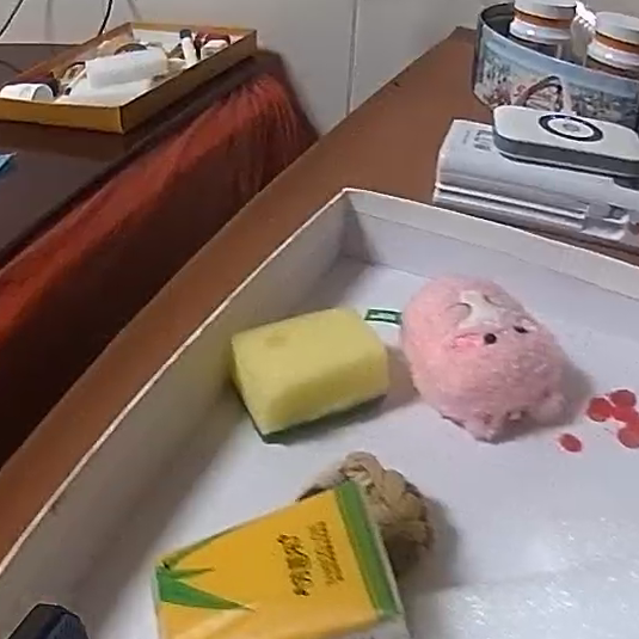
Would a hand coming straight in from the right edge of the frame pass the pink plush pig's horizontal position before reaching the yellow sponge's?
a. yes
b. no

a

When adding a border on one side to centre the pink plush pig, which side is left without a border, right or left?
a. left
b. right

a

